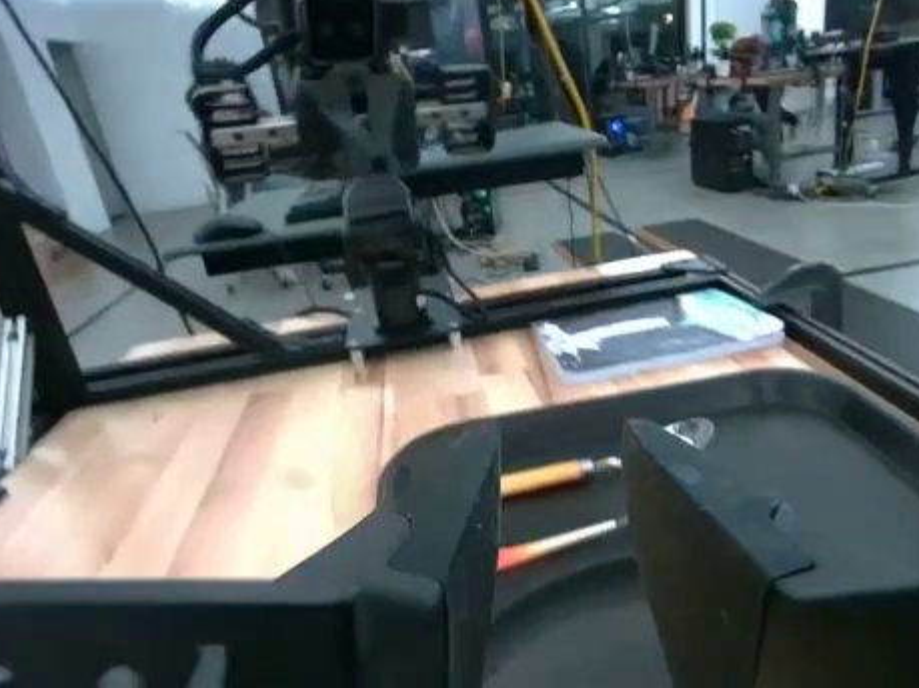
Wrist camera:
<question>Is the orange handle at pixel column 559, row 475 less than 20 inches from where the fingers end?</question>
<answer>Yes.</answer>
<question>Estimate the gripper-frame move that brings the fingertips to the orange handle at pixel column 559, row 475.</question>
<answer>0.9 inches to the right, 7.8 inches down, 11.5 inches forward.</answer>
